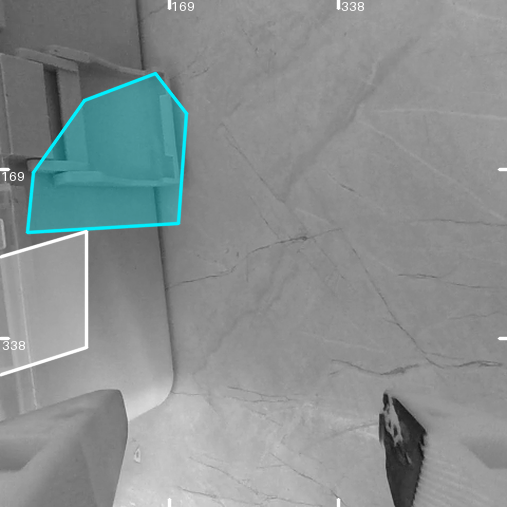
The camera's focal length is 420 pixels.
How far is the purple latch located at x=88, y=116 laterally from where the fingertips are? left by 6.2 cm
